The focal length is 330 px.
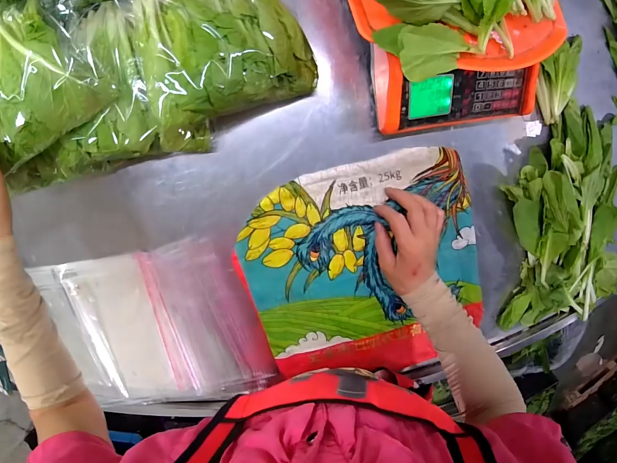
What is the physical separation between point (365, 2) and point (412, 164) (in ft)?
0.674

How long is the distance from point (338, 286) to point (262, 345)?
0.459 feet

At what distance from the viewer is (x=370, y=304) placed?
0.464 metres

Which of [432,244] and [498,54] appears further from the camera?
[432,244]

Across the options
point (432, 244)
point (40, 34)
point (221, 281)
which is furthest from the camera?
point (221, 281)

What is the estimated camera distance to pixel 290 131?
0.404 m

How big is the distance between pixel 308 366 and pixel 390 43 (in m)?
0.433

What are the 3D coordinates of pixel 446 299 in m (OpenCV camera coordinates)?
(0.183, 0.087, 0.401)

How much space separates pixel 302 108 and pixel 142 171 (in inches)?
9.00

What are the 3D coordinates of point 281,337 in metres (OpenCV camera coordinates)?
(-0.034, 0.152, 0.463)

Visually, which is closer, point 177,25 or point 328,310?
point 177,25

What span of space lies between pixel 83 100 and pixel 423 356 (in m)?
0.566

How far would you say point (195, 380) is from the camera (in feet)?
1.550

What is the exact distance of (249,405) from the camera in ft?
0.801

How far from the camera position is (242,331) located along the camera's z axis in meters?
0.462

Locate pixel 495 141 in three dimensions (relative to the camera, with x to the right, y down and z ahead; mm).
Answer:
(269, -116, 403)

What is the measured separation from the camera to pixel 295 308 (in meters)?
0.458

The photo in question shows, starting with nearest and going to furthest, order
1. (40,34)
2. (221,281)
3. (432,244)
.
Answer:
(40,34), (432,244), (221,281)

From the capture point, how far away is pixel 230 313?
1.490 ft

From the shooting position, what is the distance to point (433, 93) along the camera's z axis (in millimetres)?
342

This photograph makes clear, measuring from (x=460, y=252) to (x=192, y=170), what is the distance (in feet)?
1.272

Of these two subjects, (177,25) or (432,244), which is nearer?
(177,25)

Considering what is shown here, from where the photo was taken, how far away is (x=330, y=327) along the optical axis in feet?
1.533
